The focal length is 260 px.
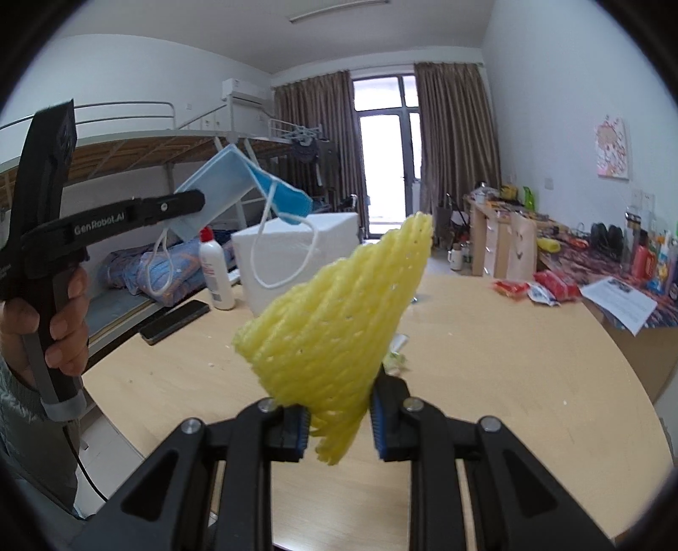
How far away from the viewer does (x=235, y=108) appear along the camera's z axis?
2781 millimetres

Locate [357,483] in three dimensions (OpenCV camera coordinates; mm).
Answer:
(16, 168, 178)

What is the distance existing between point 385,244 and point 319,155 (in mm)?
3580

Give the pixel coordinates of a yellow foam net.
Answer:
(339,314)

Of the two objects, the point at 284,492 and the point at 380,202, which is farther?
the point at 380,202

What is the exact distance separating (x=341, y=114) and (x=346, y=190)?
1.215 metres

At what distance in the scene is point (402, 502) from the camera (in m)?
0.154

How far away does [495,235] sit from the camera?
1467mm

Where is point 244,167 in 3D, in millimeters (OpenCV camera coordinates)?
(-77, -99, 185)

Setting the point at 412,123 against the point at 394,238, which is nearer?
the point at 394,238

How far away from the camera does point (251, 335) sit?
0.251ft

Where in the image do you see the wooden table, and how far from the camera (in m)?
[487, 382], 0.265 m

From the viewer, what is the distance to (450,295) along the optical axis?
0.486m

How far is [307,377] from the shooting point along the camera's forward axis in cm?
7.8

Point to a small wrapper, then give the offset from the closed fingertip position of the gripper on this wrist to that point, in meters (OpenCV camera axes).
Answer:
[396, 360], offset (0.070, 0.053, 0.180)

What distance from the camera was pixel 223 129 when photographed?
105.10 inches

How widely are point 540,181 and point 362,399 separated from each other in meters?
2.457

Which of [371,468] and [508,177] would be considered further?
[508,177]

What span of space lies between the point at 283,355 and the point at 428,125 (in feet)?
12.582

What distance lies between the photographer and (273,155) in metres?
3.410
